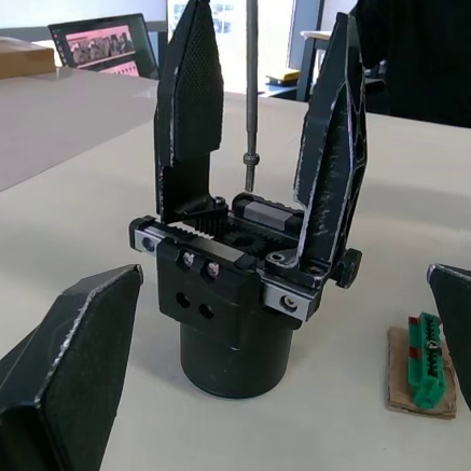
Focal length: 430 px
To fit around the small green-topped block, the fingers should spread 1.4 centimeters.
Measured from the camera, the small green-topped block is 17.0 centimeters away.
